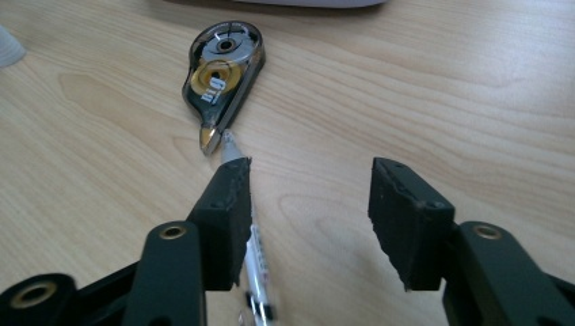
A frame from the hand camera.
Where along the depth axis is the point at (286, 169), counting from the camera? Approximately 15.2 cm.
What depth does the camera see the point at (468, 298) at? I'd estimate 6.2 cm.
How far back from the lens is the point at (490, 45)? Estimated at 17.9 cm.
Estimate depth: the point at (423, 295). Its depth is about 11.3 cm.
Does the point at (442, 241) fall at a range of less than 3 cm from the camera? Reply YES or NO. NO
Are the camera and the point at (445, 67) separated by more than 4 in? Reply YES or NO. YES
